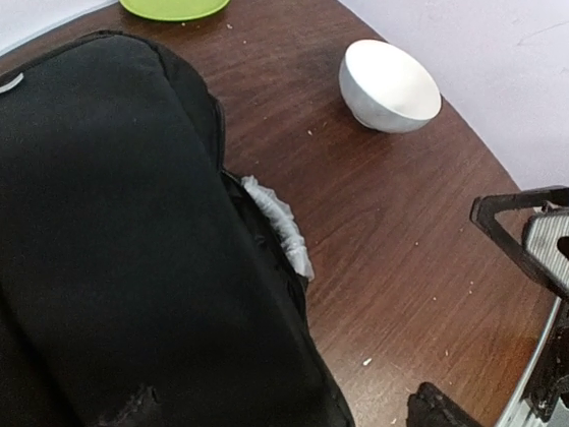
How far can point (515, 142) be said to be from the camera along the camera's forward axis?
0.462m

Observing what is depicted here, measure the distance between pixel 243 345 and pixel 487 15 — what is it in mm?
535

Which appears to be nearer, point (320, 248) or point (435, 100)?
point (320, 248)

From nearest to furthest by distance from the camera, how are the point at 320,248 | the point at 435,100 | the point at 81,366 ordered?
the point at 81,366, the point at 320,248, the point at 435,100

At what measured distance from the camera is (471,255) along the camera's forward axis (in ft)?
1.166

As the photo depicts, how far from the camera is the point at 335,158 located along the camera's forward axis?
0.351 meters

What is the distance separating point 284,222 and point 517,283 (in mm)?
317

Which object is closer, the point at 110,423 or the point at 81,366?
the point at 110,423

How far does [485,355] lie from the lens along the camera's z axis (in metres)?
0.310

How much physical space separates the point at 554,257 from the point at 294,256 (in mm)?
195

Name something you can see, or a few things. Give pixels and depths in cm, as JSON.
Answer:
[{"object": "white bowl", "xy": [390, 83], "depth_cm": 36.7}]

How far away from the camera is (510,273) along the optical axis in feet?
1.197

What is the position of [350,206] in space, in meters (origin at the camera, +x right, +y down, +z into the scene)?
(0.065, -0.007, 0.333)

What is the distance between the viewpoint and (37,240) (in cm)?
10.6

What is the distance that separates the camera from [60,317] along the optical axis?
104 mm

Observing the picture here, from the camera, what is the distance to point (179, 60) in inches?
6.57

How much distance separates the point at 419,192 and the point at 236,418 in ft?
1.063

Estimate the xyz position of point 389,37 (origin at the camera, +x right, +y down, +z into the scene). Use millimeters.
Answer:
(185, -314, 535)
